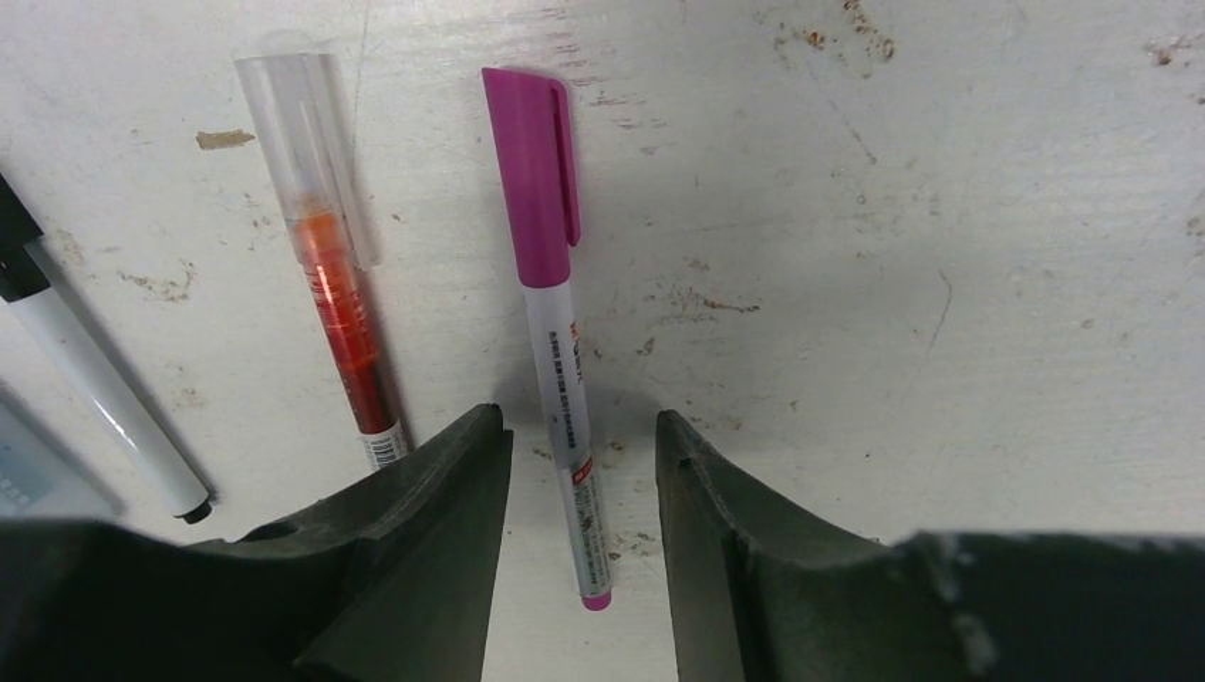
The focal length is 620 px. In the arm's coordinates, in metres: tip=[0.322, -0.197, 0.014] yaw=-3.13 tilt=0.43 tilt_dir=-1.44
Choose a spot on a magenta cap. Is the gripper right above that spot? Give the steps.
Magenta cap: at (536, 192)
Spot straight below the gripper: (578, 418)
Gap right in the picture ~ -0.006 m
Gap up in the picture ~ 0.055 m
Picture right, in the arm's axes = (cos(yaw), sin(yaw)) = (cos(-3.13), sin(-3.13)) = (-1.000, -0.012)
Picture up, in the arm's axes = (-sin(yaw), cos(yaw)) = (0.012, -1.000)
Move = gap right * picture right + gap up * picture up = -0.006 * (-1.000, -0.012) + 0.055 * (0.012, -1.000) = (0.007, -0.055) m
New position = tip + move = (0.322, -0.197) + (0.007, -0.055) = (0.329, -0.252) m
Length of the move = sqrt(0.007**2 + (-0.055)**2) = 0.055 m
Lined up (within 0.02 m)? 0.055 >= 0.02, so no
